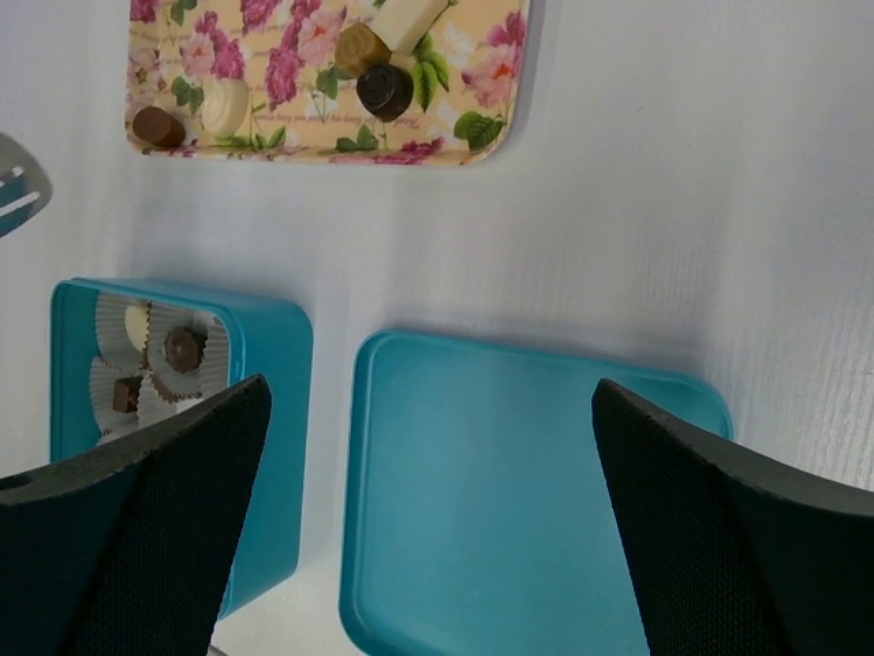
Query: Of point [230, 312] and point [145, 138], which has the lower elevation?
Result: Point [145, 138]
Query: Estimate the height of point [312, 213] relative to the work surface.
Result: 0.000m
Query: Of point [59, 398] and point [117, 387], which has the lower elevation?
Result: Point [117, 387]
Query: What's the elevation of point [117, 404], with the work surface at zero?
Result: 0.022m
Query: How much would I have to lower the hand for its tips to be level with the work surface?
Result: 0.116m
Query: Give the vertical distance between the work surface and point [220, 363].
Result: 0.020m
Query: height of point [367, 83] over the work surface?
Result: 0.017m
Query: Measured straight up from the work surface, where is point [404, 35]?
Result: 0.019m
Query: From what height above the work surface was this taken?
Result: 0.244m
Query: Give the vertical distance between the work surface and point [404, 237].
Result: 0.000m
